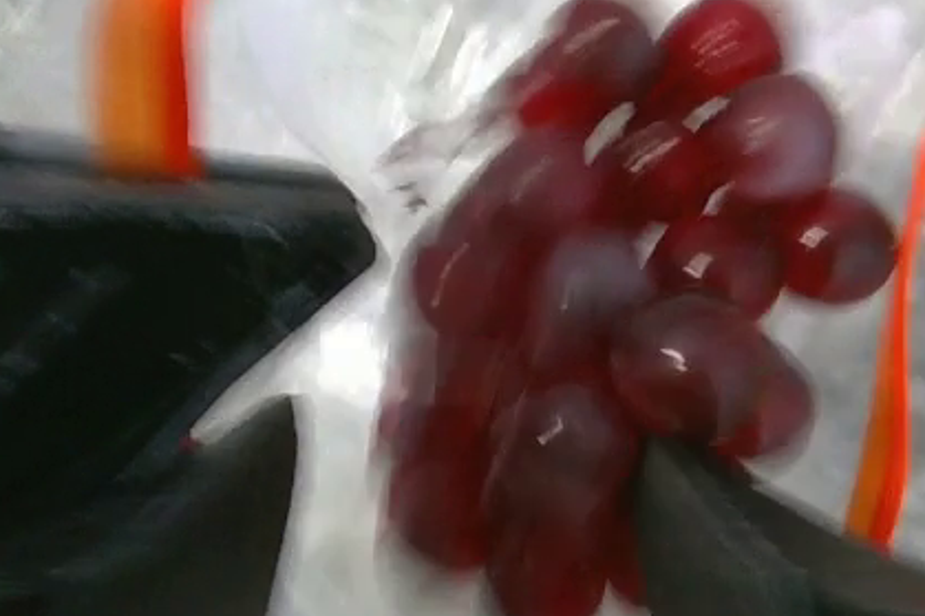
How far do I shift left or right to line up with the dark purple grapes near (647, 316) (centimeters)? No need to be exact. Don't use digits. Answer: three centimetres to the right
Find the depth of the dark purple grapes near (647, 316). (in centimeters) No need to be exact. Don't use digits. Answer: thirteen centimetres
